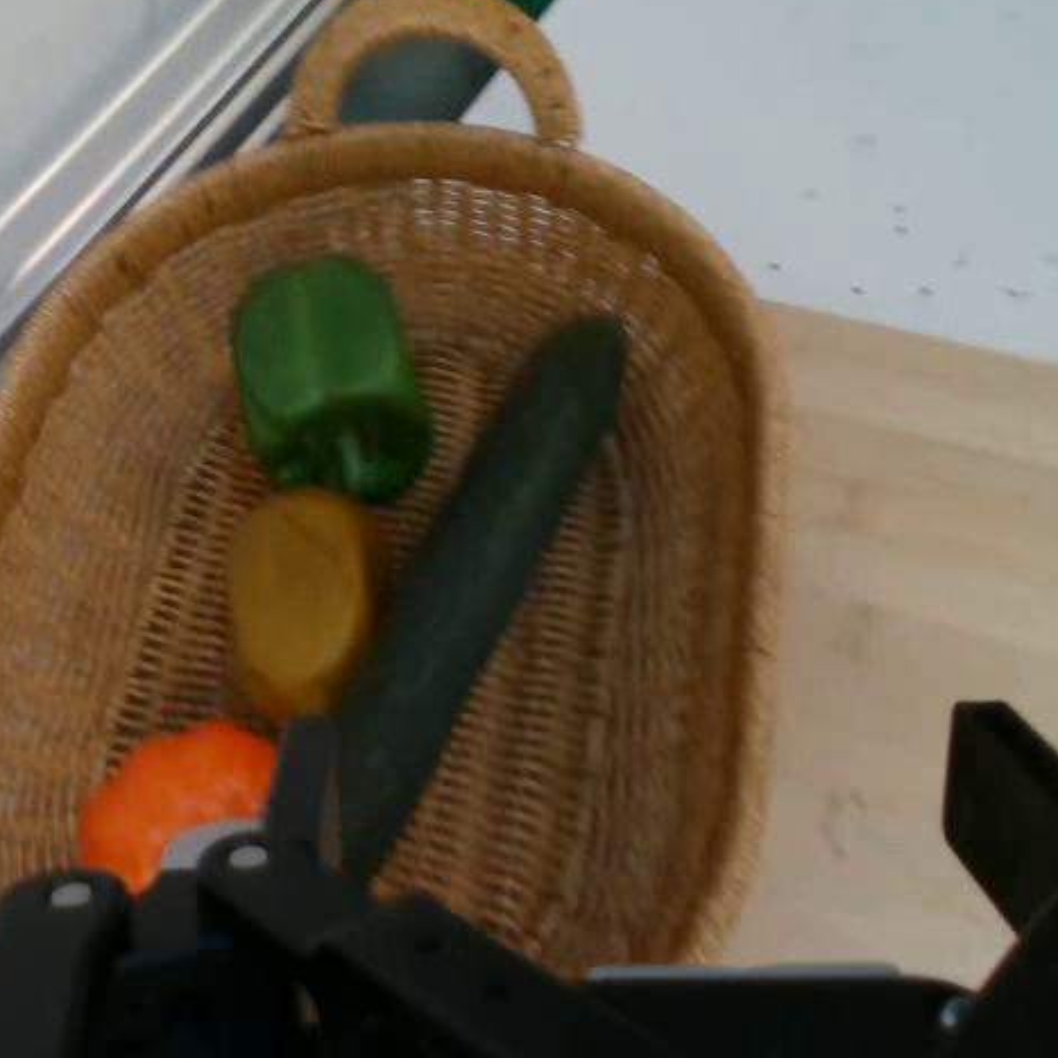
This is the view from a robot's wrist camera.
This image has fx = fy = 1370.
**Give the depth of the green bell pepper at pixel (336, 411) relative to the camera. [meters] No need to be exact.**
In camera coordinates, the green bell pepper at pixel (336, 411) has a depth of 0.46 meters.

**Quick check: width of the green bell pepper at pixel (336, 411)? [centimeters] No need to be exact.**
A grasp on the green bell pepper at pixel (336, 411) requires a jaw opening of about 6 centimeters.

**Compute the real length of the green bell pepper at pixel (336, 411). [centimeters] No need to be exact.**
The maximum extent of the green bell pepper at pixel (336, 411) is roughly 9 centimeters.

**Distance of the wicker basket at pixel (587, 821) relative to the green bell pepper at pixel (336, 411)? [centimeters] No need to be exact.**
The distance of the green bell pepper at pixel (336, 411) from the wicker basket at pixel (587, 821) is about 16 centimeters.

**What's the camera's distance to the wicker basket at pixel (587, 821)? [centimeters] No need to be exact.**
In camera coordinates, the wicker basket at pixel (587, 821) has a depth of 44 centimeters.

